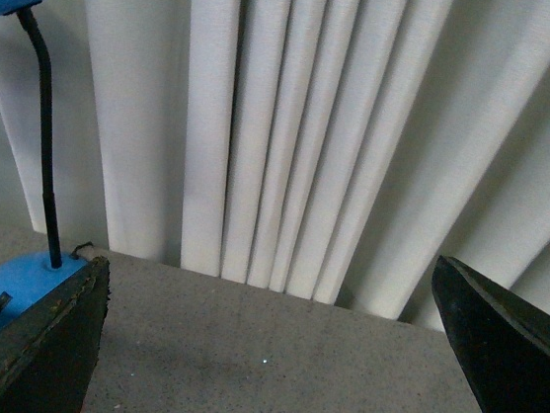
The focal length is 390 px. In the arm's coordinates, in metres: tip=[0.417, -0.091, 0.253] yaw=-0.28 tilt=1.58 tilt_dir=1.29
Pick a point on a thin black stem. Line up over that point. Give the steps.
Thin black stem: at (27, 18)
Going straight down, the gripper lands: below the picture
Error right in the picture ≈ -0.175 m
Error up in the picture ≈ 0.253 m
Picture right, in the arm's axes = (cos(yaw), sin(yaw)) = (cos(-0.28), sin(-0.28)) = (0.961, -0.276)
Picture up, in the arm's axes = (-sin(yaw), cos(yaw)) = (0.276, 0.961)
Move = error right * picture right + error up * picture up = -0.175 * (0.961, -0.276) + 0.253 * (0.276, 0.961) = (-0.098, 0.291) m
Target = tip + move = (0.417, -0.091) + (-0.098, 0.291) = (0.319, 0.200) m
Length of the move = sqrt((-0.098)^2 + 0.291^2) = 0.307 m
Lined up already (within 0.02 m)? 0.307 >= 0.02, so no
